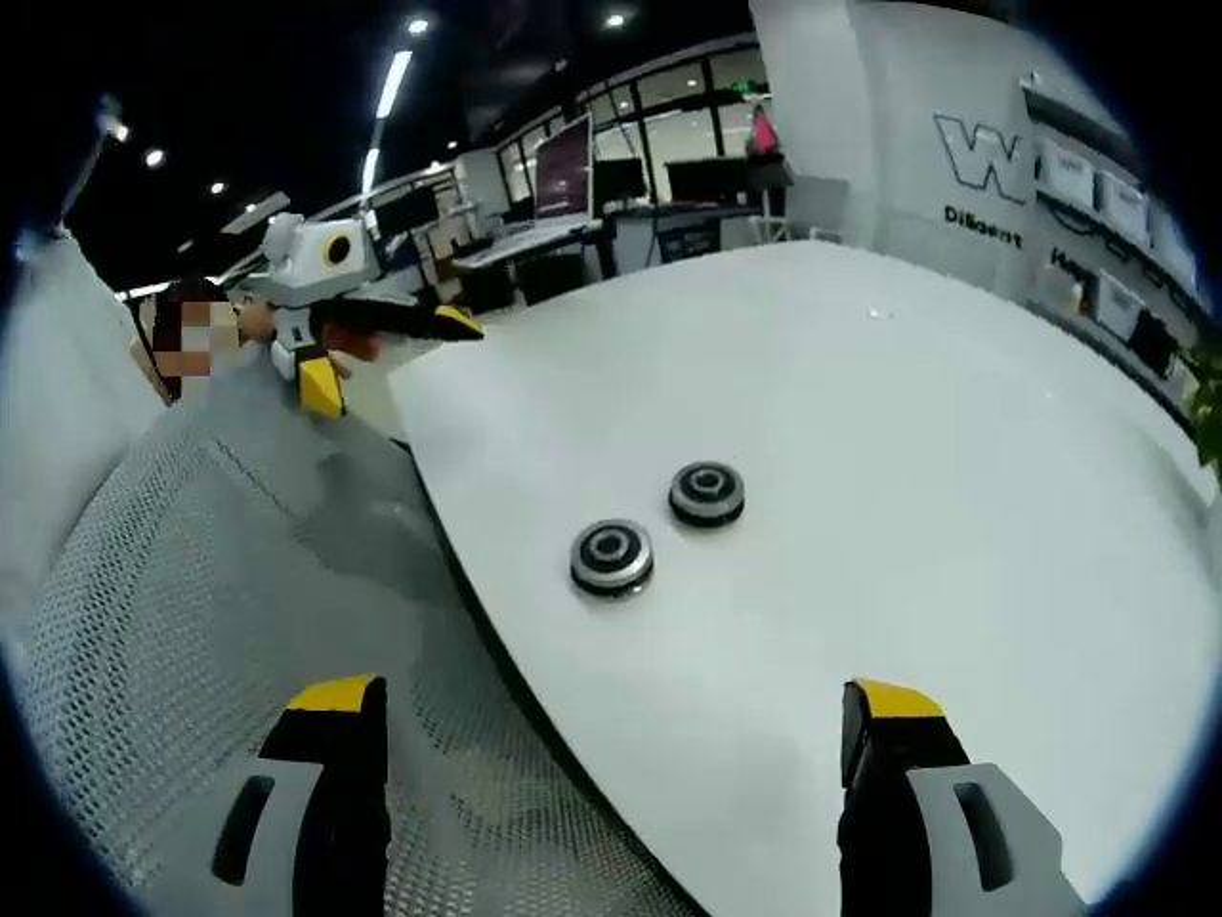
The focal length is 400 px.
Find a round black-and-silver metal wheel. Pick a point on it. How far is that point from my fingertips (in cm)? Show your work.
Where the fingertips would meet: at (628, 667), depth ≈ 12.5 cm
Round black-and-silver metal wheel: at (613, 553), depth ≈ 18.8 cm
Ahead = object depth − fingertip depth = 18.8 − 12.5 = 6.3 cm
Right of the fingertips ≈ -0.5 cm
Down from the fingertips ≈ -2.9 cm
Distance = √(ahead² + right² + down²) = √(6.3² + (-0.5)² + (-2.9)²) = 7.0 cm
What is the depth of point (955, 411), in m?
0.241
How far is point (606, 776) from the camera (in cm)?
12.8
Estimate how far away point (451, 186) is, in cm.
298.8
